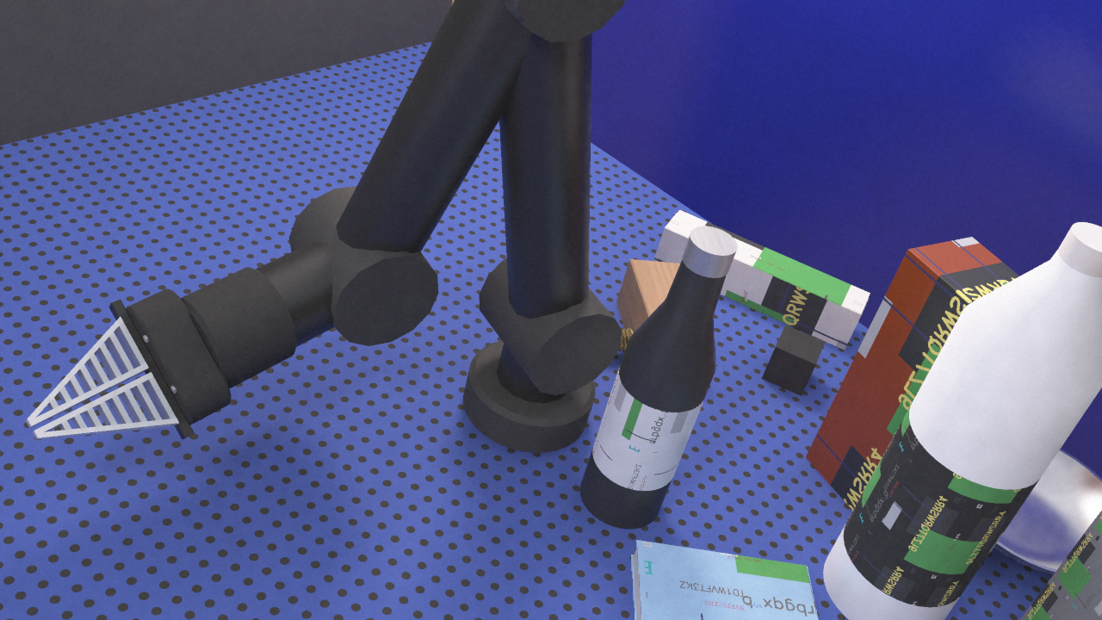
Between the box located at (x=777, y=285) and the bottle located at (x=659, y=390), the lens is nearest to the bottle.
In this image, the depth of the cube located at (x=793, y=360) is roughly 38.2 inches.
The point at (x=839, y=174) is at a depth of 55.7 inches.
